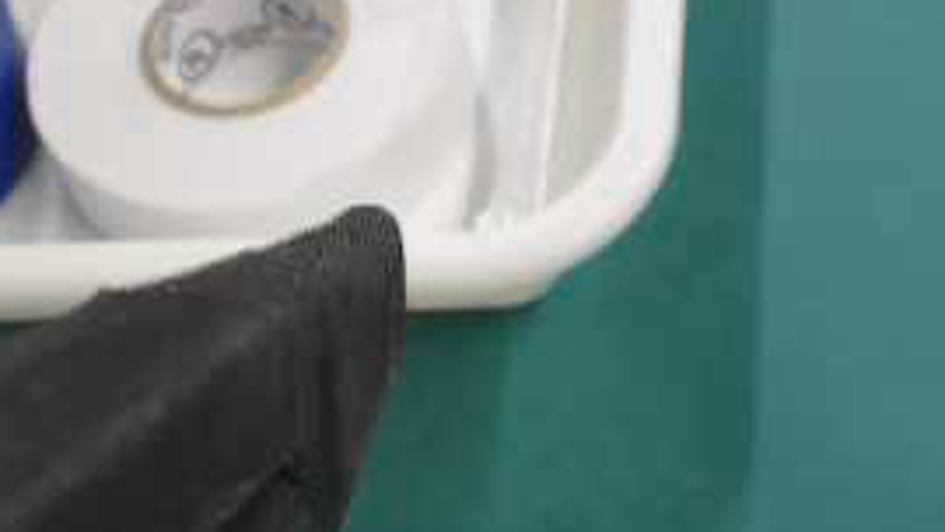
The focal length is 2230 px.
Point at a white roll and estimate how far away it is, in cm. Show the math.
Position in the image: (246, 68)
Edges: (28, 66), (466, 53)
Size in pixels = sqrt((466 - 28)^2 + (66 - 53)^2) = 438 px
Physical size ≈ 7.5 cm
Distance from the camera = focal length * physical size / size in pixels = 2230 * 7.5 / 438 = 38.2 cm
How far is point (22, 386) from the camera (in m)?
0.120
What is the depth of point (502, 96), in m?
0.398
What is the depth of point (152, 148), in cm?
37.0
